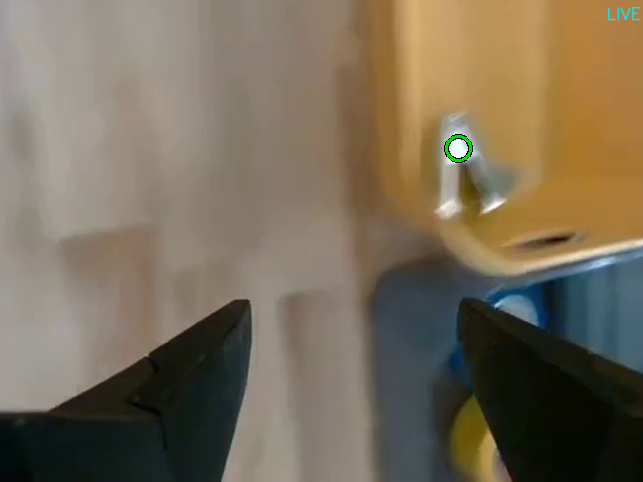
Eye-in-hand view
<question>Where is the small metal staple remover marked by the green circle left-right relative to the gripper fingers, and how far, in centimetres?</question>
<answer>6.2 right</answer>
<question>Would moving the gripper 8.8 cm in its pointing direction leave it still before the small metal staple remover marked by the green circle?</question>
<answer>Yep</answer>
